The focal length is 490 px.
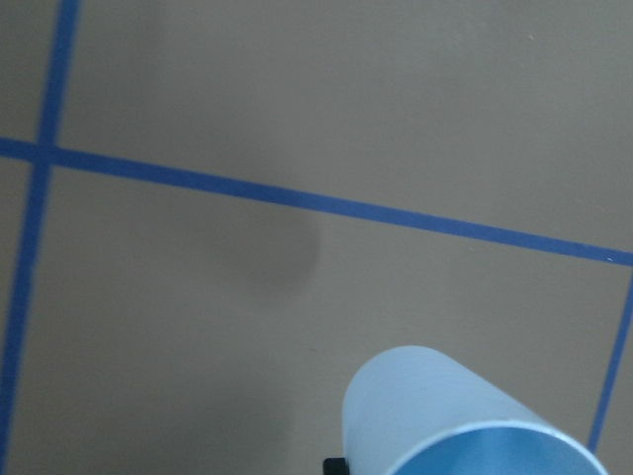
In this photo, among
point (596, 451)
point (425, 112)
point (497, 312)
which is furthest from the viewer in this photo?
point (596, 451)

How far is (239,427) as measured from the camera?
0.30 metres

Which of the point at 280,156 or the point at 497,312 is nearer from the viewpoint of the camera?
the point at 280,156

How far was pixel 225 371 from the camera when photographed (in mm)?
290

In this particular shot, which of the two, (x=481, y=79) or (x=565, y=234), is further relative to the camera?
(x=565, y=234)

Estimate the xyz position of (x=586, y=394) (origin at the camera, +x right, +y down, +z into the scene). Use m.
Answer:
(0.168, 0.116, 0.357)

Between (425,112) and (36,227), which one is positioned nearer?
(36,227)

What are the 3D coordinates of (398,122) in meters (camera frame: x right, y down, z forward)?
(0.024, -0.071, 0.299)

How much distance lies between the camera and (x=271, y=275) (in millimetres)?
291

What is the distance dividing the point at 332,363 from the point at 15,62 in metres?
0.24

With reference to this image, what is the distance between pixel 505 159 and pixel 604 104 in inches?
3.35

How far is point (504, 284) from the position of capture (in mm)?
329

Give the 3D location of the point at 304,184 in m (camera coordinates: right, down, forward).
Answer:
(-0.033, -0.032, 0.290)

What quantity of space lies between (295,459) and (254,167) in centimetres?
18.4

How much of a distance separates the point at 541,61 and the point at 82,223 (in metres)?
0.30

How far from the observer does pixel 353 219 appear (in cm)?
29.9

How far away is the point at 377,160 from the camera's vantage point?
0.30 meters

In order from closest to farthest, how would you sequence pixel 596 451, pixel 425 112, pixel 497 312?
pixel 425 112
pixel 497 312
pixel 596 451

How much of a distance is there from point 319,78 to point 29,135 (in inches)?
6.27

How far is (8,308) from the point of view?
258 millimetres

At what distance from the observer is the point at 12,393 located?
264mm

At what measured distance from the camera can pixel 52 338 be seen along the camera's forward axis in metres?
0.27

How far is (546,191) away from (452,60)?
0.355 feet
